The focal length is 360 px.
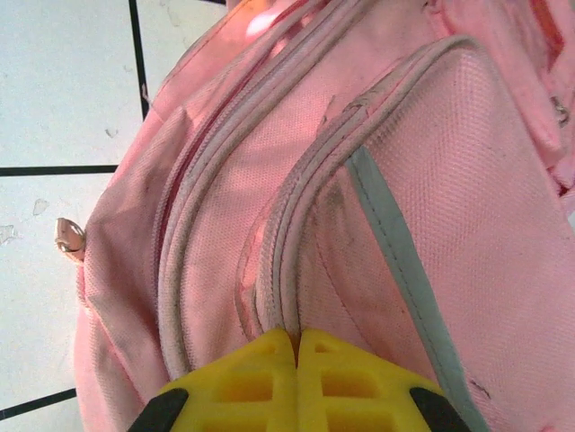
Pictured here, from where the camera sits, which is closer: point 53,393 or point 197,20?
point 53,393

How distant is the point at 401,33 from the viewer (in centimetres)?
15.5

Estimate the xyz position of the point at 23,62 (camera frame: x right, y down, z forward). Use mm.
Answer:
(-118, -70, 157)

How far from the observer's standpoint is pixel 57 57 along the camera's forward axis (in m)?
0.164

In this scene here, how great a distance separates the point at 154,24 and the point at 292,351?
18.7 centimetres

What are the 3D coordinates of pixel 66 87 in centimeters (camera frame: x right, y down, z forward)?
(-10.4, -6.2, 16.5)

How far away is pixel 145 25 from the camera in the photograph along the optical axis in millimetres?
186

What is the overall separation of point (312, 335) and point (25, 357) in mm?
135

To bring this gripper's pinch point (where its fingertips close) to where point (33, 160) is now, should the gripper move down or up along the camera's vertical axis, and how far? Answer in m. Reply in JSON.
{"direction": "up", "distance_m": 0.061}

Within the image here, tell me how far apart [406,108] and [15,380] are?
0.617 ft

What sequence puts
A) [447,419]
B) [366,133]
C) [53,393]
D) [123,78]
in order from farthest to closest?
[123,78], [53,393], [366,133], [447,419]

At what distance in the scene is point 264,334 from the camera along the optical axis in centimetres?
8.6

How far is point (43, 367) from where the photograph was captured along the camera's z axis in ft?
0.494

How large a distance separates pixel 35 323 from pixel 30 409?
3.5 centimetres

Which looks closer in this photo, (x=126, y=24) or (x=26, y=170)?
(x=26, y=170)

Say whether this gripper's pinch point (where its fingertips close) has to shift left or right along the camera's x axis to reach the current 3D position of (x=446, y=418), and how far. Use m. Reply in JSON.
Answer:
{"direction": "right", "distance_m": 0.022}

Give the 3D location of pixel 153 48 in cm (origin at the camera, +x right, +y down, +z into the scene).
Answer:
(-7.1, -9.1, 18.7)

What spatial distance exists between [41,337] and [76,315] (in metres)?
0.015

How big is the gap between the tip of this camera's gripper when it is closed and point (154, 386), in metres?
0.059

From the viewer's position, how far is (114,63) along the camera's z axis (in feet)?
0.578

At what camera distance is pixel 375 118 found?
12.0 cm

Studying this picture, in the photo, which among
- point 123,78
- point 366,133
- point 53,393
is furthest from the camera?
point 123,78

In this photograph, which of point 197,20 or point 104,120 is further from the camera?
point 197,20

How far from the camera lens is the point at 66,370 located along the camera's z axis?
0.507 feet

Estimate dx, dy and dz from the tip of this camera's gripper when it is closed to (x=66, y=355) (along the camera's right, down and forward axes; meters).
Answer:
(-0.100, 0.025, 0.062)

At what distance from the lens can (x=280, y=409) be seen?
5.7cm

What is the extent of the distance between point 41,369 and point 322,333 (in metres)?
0.134
